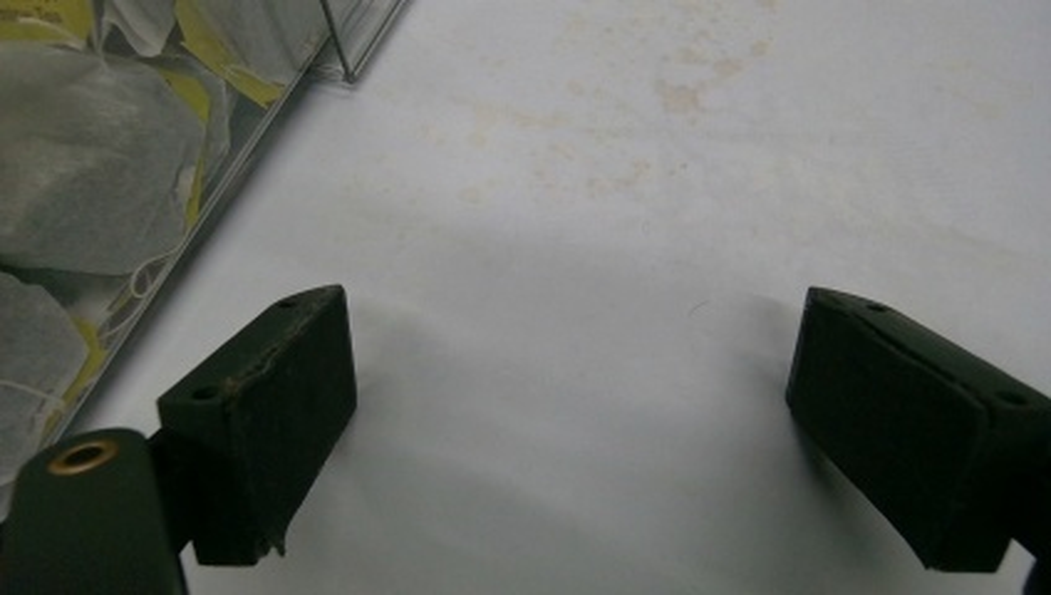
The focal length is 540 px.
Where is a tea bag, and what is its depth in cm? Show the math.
Location: (100, 130)
Edges: (101, 60), (101, 273)
Apparent size = 273 - 60 = 213 px
True size ≈ 3.6 cm
Depth = focal length · true size / apparent size = 540 · 3.6 / 213 = 9.1 cm
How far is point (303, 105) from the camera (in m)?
0.139
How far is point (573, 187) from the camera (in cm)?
12.6
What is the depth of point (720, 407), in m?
0.103
